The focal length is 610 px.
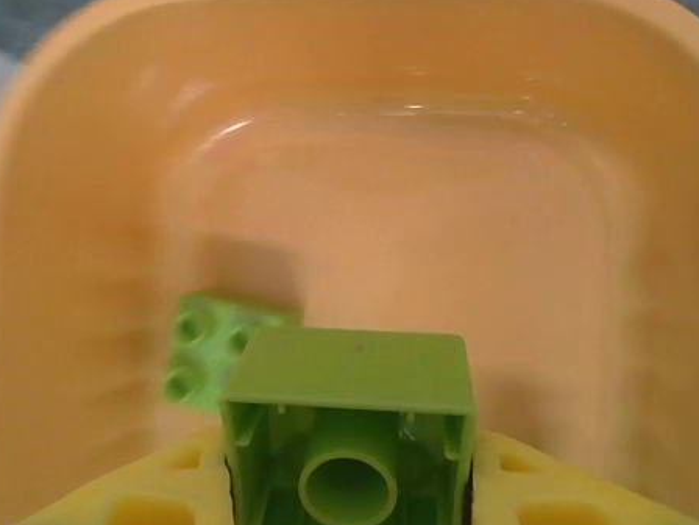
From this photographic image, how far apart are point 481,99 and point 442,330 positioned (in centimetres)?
6.5

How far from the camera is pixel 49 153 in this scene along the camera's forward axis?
13.6 centimetres

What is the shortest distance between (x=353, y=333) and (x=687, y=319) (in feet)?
0.315

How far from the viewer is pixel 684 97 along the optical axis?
0.119m

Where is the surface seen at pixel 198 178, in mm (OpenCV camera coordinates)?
(-44, -25, 179)

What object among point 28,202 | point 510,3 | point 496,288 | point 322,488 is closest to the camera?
point 322,488

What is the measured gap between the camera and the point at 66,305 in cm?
14.8

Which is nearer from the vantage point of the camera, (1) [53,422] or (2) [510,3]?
(2) [510,3]

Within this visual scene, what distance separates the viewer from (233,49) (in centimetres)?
13.9

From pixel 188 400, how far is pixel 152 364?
0.063 feet

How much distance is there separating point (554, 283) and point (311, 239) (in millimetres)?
70

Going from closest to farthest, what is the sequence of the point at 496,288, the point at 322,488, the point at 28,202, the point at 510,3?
1. the point at 322,488
2. the point at 510,3
3. the point at 28,202
4. the point at 496,288

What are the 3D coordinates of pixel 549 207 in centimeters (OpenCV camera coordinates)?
(5.5, -1.5, 16.5)

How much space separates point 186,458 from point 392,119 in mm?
115

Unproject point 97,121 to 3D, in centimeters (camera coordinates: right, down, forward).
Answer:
(-5.9, -3.3, 14.1)

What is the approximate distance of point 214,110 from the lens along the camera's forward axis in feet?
0.544

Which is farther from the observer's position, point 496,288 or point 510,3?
point 496,288

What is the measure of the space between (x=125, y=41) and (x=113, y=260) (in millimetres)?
58

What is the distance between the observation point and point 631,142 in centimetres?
14.9

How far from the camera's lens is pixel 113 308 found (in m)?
0.163

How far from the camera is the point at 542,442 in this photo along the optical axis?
0.556ft

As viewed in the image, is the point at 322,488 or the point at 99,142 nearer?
the point at 322,488

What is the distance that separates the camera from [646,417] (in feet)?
0.525
